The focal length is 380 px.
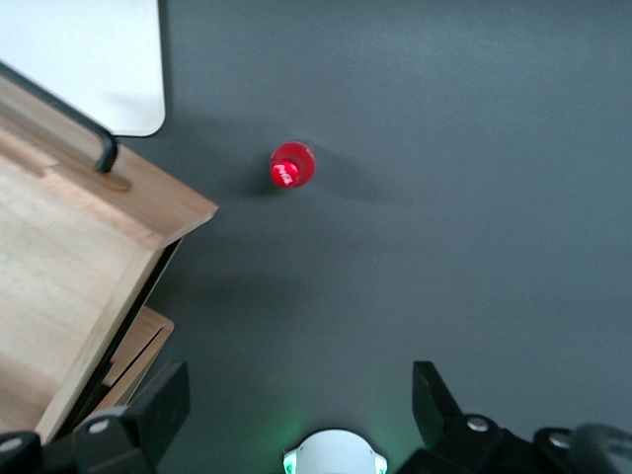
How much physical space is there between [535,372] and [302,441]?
0.431 metres

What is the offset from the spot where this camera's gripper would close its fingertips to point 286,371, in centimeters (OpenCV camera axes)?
(-4.8, 17.9, 50.1)

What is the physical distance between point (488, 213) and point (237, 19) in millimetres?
450

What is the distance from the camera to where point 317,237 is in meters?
0.586

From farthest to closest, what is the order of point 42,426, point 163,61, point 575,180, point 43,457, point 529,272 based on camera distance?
point 529,272
point 575,180
point 163,61
point 42,426
point 43,457

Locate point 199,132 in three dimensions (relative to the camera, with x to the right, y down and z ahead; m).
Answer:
(-0.173, -0.151, 0.545)

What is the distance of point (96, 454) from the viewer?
0.086 metres

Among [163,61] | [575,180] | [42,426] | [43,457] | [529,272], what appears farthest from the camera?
[529,272]

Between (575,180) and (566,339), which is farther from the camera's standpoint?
(566,339)

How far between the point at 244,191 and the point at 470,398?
0.526 m

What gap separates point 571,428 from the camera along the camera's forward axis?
68.1 cm

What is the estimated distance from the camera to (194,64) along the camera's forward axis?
52.0 centimetres

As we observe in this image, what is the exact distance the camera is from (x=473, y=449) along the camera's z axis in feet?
0.289

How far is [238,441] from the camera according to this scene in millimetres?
700

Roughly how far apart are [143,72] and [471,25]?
0.450 meters

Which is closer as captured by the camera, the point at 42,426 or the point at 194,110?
the point at 42,426

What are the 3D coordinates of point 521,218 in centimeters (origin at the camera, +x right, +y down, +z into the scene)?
(30.5, -2.9, 57.4)

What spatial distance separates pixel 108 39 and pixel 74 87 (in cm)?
8.3

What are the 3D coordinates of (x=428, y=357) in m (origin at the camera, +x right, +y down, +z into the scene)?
(0.183, 0.205, 0.644)

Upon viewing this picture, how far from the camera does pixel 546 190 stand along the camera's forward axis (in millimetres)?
561

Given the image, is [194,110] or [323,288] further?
[323,288]

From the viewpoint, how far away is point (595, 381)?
65.5cm

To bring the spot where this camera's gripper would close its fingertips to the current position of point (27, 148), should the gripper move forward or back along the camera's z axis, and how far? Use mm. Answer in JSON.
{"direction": "forward", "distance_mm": 107}

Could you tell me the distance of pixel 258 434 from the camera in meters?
0.694

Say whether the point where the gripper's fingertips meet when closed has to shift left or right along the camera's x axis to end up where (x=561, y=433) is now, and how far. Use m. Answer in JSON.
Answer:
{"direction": "right", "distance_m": 0.069}

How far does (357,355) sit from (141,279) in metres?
0.424

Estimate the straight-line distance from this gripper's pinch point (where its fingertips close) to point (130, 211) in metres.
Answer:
0.187
